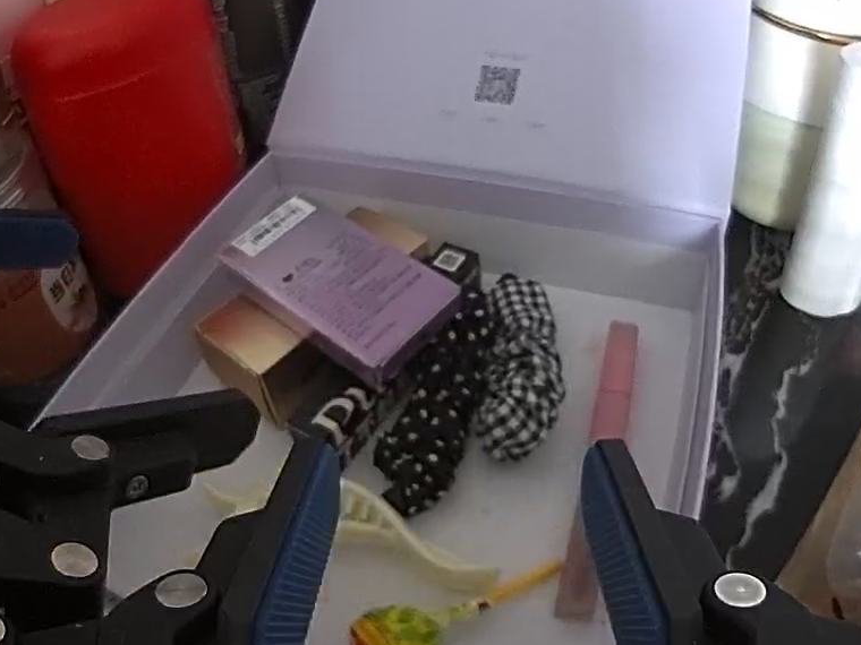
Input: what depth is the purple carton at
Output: Approx. 0.259 meters.
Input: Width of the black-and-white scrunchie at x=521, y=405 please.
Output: Approx. 0.030 meters.
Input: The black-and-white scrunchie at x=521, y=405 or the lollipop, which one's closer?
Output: The lollipop.
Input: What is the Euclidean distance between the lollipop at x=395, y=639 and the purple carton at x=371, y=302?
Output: Approx. 0.122 meters.
